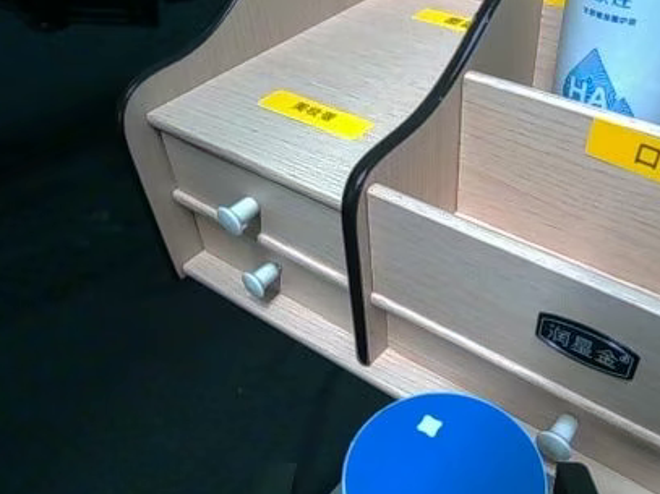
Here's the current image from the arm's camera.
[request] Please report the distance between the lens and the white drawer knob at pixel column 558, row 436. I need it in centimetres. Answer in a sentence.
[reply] The range from the camera to the white drawer knob at pixel column 558, row 436 is 19.7 centimetres.
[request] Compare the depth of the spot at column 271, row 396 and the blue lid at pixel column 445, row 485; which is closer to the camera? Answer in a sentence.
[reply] Weighing the spot at column 271, row 396 against the blue lid at pixel column 445, row 485 for camera distance, the nearer is the blue lid at pixel column 445, row 485.
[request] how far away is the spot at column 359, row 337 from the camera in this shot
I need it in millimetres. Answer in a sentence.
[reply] The spot at column 359, row 337 lies at roughly 243 millimetres from the camera.
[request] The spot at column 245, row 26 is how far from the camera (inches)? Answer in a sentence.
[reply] Along the camera's viewing axis, the spot at column 245, row 26 is 11.2 inches out.
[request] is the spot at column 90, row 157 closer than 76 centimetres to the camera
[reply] Yep
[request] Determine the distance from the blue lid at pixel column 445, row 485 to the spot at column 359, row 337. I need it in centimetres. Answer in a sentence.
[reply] Measured in 3D, the distance from the blue lid at pixel column 445, row 485 to the spot at column 359, row 337 is 9.0 centimetres.
